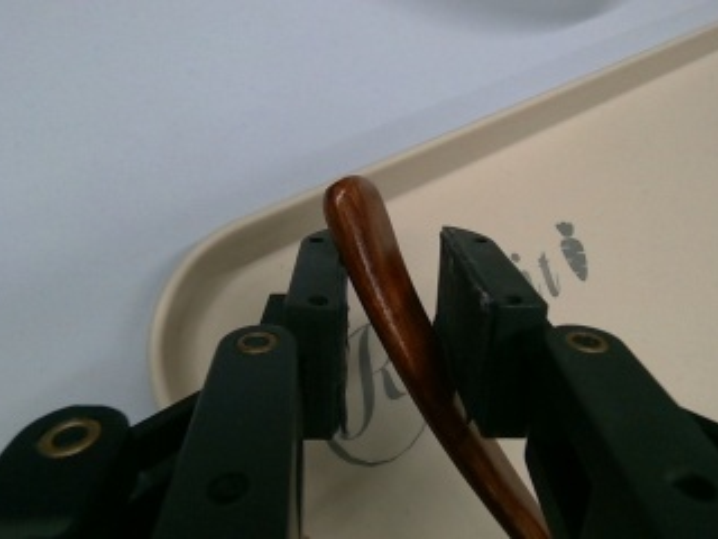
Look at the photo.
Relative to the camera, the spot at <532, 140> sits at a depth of 6.6 inches.
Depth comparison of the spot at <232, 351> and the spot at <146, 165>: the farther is the spot at <146, 165>.
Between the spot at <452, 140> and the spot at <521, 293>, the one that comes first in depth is the spot at <521, 293>.
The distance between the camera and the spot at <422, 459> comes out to 4.7 inches.
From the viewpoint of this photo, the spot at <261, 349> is 2.8 inches away.
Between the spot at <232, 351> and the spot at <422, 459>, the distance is 2.7 inches.
